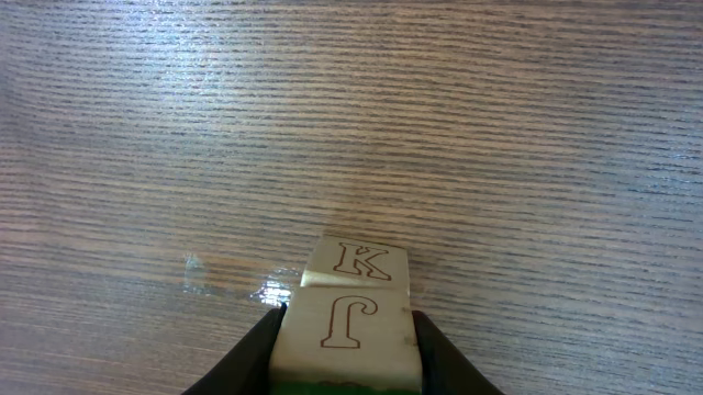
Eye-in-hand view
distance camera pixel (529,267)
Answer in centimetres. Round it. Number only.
12
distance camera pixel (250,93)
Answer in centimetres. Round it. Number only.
12
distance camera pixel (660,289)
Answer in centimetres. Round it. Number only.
12
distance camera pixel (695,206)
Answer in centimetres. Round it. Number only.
11
